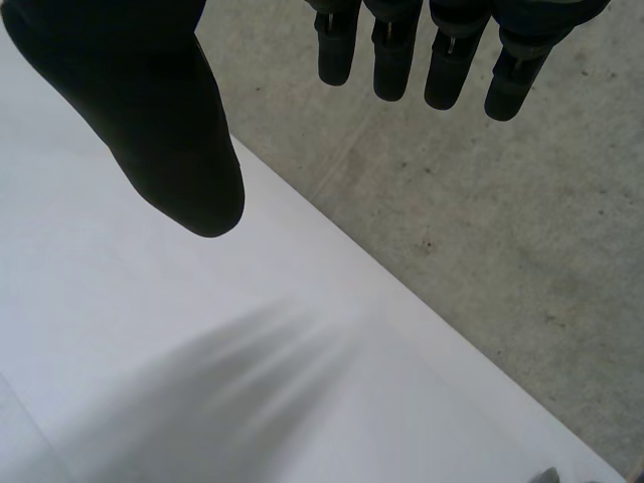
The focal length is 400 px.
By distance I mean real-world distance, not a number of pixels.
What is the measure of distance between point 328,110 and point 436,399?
1.605 ft

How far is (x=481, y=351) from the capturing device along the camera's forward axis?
0.62m

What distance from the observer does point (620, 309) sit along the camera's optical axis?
53.7cm

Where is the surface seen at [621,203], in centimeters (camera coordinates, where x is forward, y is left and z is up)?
(52.5, -40.5, 4.6)

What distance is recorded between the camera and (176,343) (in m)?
0.27

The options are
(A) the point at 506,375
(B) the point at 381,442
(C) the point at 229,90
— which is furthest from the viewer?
(C) the point at 229,90

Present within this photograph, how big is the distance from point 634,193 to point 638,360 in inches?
8.93

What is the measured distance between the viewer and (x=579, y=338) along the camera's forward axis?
56.1 centimetres

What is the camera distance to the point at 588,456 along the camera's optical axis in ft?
1.76

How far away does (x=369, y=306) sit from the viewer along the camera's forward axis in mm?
497

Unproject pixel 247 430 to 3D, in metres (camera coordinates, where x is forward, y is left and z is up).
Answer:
(0.243, 0.044, -0.118)

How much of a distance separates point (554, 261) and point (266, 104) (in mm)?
547

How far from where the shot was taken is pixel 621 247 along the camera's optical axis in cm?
52.9

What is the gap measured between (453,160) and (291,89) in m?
0.31

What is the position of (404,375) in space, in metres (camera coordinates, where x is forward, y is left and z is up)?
(0.408, -0.088, -0.142)

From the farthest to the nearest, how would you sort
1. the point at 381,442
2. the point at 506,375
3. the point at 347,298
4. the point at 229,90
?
the point at 229,90 → the point at 506,375 → the point at 347,298 → the point at 381,442

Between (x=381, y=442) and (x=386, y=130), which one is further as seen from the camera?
(x=386, y=130)

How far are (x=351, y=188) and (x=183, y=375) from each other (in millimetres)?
487

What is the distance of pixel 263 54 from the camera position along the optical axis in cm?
72.8

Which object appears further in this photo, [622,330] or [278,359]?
[622,330]

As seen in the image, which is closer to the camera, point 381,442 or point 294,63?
point 381,442

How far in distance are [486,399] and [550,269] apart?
0.22 meters

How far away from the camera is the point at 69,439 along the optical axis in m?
0.18
